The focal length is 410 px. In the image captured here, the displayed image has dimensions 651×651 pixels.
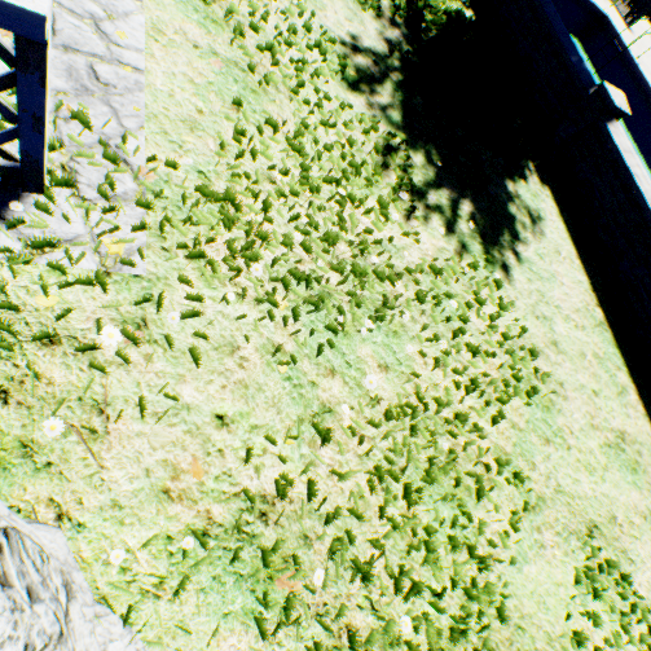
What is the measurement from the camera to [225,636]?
6.11 ft

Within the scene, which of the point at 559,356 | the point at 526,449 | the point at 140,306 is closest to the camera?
the point at 140,306

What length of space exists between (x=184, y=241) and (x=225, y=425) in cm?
111

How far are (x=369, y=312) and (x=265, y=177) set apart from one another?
4.09 feet

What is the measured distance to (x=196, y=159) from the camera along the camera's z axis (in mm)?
2690

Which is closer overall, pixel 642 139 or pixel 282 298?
pixel 282 298

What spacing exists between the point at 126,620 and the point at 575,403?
4.08 m

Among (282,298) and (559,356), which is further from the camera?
(559,356)

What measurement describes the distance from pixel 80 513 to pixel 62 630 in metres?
0.46

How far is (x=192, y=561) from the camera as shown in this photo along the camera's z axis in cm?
189

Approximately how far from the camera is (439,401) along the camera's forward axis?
10.1 feet

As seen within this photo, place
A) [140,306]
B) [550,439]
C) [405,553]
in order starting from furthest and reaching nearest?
[550,439]
[405,553]
[140,306]

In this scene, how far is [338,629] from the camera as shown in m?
2.14

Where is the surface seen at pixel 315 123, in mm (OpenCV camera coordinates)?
(-93, -1739, 3486)

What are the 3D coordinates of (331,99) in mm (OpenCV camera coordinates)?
(55, -2085, 3725)

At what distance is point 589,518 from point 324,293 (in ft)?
9.64

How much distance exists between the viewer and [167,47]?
291 centimetres

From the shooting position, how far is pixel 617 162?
563 cm

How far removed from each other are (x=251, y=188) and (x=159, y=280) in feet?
3.36

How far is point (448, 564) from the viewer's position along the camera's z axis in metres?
2.66

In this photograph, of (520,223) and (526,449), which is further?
(520,223)

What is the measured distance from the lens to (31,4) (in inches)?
46.7

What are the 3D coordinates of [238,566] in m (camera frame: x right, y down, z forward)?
(-0.41, 1.13, 1.99)
